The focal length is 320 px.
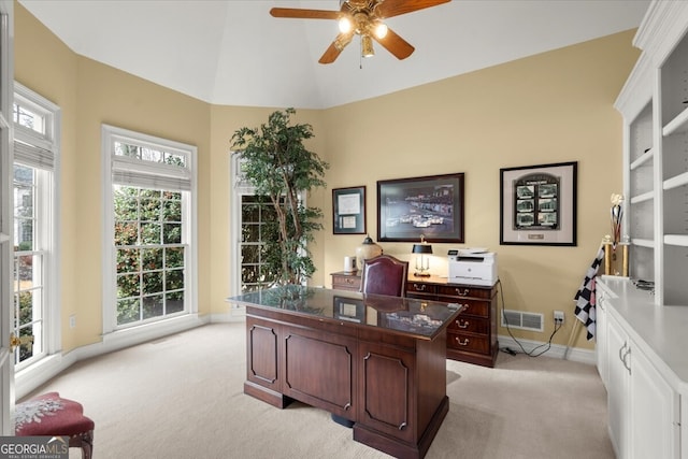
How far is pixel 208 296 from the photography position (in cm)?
478

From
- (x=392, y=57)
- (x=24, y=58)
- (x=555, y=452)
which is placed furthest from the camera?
(x=392, y=57)

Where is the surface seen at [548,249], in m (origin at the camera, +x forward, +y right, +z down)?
(3.46, 2.21, 0.22)

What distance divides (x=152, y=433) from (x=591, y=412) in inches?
126

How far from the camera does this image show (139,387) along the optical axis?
2867 mm

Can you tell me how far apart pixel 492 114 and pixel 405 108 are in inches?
44.6

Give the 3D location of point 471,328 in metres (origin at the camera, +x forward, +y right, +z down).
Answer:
(3.32, 1.32, 1.02)

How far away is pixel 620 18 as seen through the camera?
306 cm

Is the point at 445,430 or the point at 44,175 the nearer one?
the point at 445,430

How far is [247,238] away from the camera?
496 centimetres

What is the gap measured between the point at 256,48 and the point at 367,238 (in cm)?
297

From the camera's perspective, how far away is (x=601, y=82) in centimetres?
321

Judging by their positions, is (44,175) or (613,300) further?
(44,175)

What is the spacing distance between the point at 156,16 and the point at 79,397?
3.87 metres

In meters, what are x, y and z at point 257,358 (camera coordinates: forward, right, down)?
(2.65, -0.72, 1.07)

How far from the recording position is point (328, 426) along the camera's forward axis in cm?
228

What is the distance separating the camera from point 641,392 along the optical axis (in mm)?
1377

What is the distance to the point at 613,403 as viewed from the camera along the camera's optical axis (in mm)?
1930

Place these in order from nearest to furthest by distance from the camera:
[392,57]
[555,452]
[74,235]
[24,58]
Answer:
[555,452] < [24,58] < [74,235] < [392,57]

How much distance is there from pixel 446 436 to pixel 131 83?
4.86 m

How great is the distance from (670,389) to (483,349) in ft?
7.53

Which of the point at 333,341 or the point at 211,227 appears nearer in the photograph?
the point at 333,341

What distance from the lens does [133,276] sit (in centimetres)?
405
